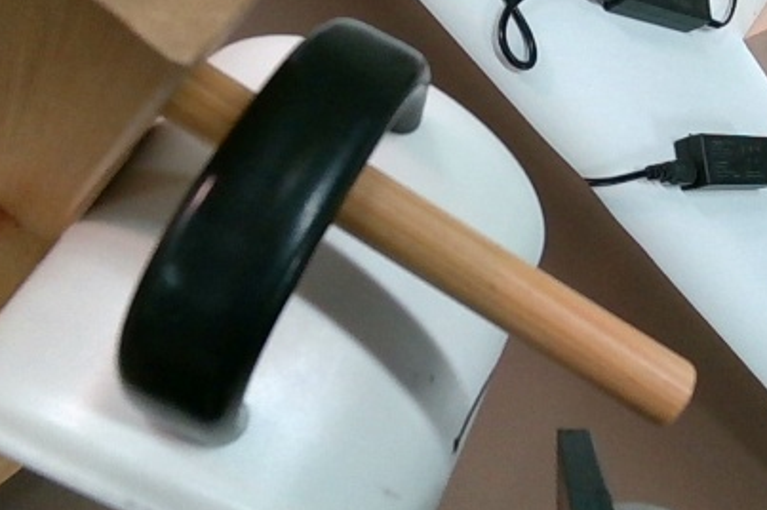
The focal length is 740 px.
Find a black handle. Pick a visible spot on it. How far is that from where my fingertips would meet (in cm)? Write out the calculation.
Where the fingertips would meet: at (447, 469), depth: about 16.4 cm
Black handle: at (240, 240), depth: about 8.4 cm
Forward = object depth - fingertip depth = 8.4 - 16.4 = -8.0 cm
Right of the fingertips: about -1.9 cm
Down from the fingertips: about -5.7 cm
Straight-line distance = sqrt(forward^2 + right^2 + down^2) = sqrt((-8.0)^2 + (-1.9)^2 + (-5.7)^2) = 10.0 cm
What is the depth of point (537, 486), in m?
0.481
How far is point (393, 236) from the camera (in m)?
0.097
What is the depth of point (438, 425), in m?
0.129
